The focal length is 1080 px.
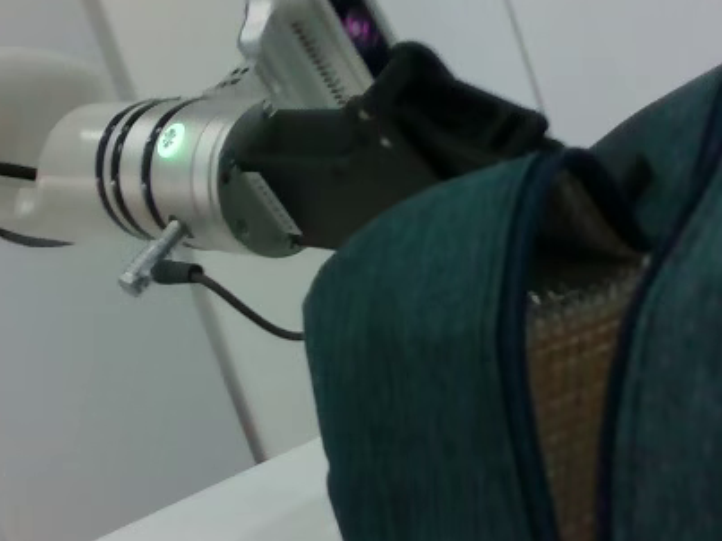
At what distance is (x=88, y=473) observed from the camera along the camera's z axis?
1350mm

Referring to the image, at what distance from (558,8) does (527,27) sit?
32 mm

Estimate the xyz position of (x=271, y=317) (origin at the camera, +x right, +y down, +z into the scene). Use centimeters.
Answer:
(-10.3, 5.4, 123.7)

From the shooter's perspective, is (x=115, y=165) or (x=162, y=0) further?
(x=162, y=0)

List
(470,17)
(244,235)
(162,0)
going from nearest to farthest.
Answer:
(244,235), (470,17), (162,0)

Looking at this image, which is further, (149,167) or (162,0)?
(162,0)

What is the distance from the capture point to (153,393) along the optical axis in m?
1.377

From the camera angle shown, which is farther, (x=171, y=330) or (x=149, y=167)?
(x=171, y=330)

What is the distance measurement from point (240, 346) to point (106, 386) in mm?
178

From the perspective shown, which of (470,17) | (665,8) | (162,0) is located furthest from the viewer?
(162,0)

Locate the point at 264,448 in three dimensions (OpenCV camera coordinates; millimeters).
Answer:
(-129, 238, 1428)

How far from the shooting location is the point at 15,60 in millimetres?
468

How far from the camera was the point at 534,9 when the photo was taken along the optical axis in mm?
710

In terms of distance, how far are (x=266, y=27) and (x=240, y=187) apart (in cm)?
6.9

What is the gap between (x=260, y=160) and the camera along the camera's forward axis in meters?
0.395

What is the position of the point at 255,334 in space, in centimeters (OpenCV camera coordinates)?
(-12.9, 7.8, 132.1)

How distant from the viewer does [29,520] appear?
52.03 inches

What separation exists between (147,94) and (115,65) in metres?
0.067

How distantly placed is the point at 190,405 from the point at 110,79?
0.423 metres

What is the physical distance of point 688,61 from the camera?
0.630 meters

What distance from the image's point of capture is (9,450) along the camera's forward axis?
4.299ft

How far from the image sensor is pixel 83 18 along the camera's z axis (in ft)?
4.347

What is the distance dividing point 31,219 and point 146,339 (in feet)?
2.995
